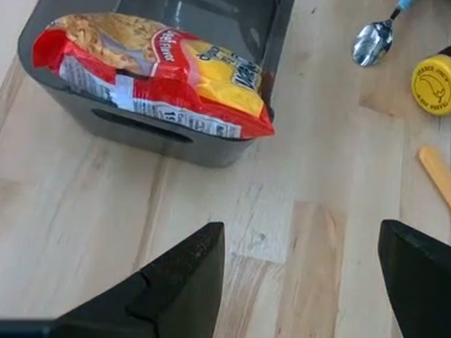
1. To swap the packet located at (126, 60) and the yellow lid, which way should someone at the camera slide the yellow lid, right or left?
left
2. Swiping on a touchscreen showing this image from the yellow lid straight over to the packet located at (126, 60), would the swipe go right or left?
left
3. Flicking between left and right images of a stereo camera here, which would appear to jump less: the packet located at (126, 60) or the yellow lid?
the yellow lid
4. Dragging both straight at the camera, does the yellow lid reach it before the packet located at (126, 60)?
no
